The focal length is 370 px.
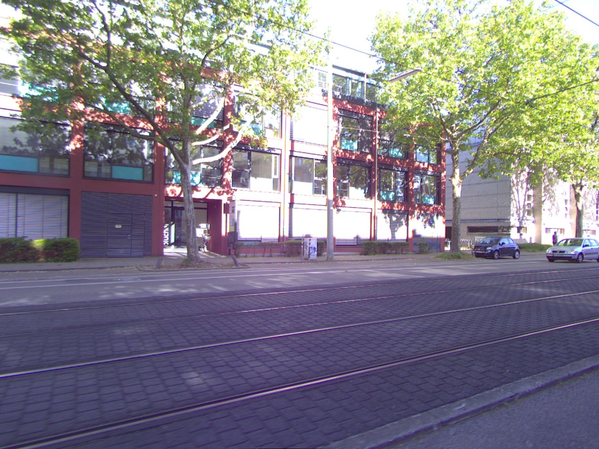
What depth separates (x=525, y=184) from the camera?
3803 centimetres

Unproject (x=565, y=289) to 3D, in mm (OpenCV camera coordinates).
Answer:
(6470, 1514, 9197)

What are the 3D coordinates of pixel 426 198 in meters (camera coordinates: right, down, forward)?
(10.33, -2.00, 30.46)

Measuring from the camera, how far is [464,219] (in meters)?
39.9

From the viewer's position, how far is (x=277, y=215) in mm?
22852

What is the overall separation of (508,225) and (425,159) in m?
13.0

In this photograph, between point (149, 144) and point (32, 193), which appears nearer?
point (32, 193)

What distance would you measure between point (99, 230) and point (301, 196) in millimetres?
11746

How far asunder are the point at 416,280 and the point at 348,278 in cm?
185

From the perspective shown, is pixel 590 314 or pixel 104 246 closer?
pixel 590 314

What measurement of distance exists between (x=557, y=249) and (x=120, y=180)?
2493cm

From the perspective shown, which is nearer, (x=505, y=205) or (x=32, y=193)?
(x=32, y=193)

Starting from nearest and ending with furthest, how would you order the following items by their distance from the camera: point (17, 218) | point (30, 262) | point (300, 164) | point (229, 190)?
point (30, 262), point (17, 218), point (229, 190), point (300, 164)

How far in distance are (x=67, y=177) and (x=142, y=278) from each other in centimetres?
957

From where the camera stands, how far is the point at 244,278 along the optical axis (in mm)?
10576

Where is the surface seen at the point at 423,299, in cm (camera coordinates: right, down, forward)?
(248, 145, 743)

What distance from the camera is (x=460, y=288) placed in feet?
29.2

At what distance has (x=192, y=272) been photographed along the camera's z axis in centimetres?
1230

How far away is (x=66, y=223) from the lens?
16.9 meters

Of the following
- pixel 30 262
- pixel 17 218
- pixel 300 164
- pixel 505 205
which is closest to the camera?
pixel 30 262

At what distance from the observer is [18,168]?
1571cm

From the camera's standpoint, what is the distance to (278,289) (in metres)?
8.18

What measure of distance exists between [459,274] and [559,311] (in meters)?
5.57
